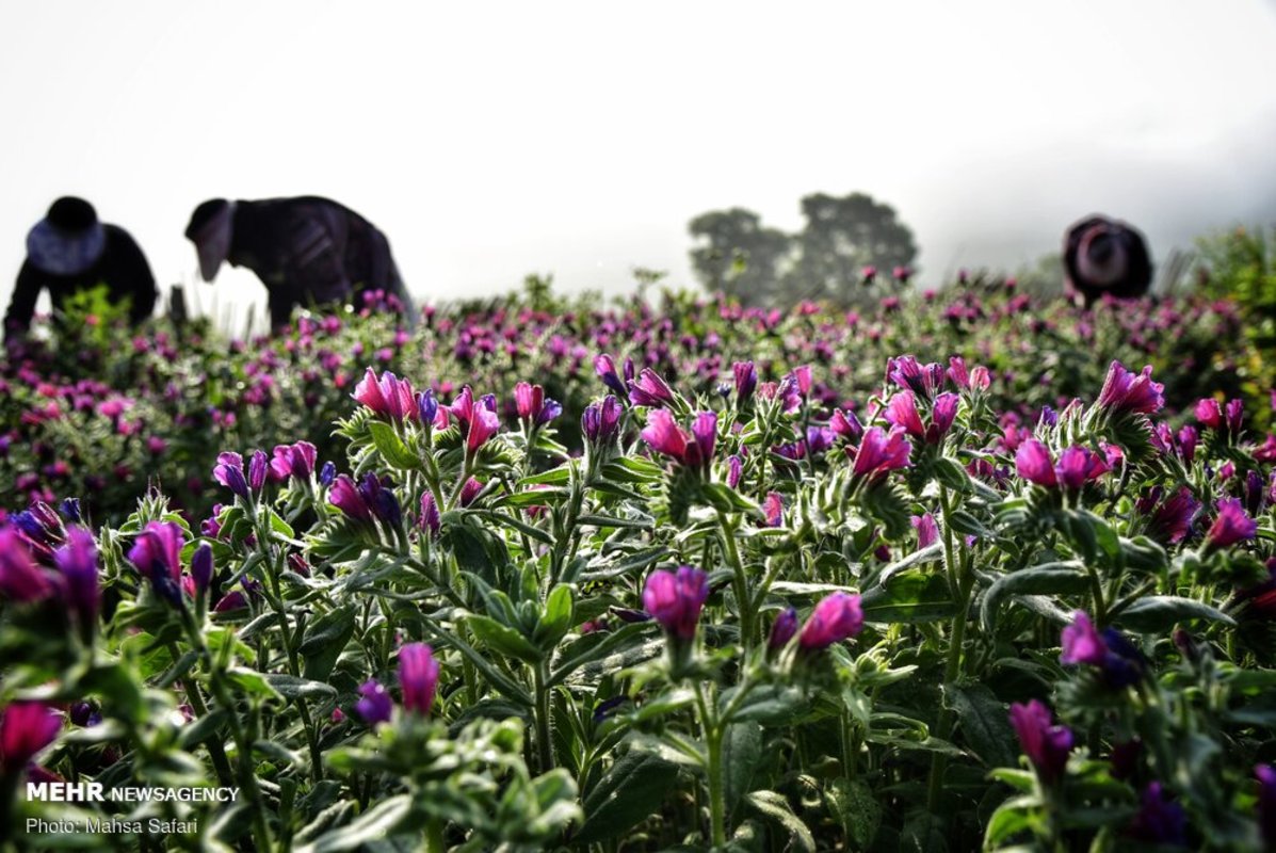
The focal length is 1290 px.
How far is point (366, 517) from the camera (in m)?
1.47
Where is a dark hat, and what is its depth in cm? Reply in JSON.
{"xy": [212, 234], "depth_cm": 460.5}
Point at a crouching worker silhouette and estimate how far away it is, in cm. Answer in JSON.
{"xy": [299, 252], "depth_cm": 470.3}
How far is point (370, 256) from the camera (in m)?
4.83
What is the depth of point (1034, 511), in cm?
140.6
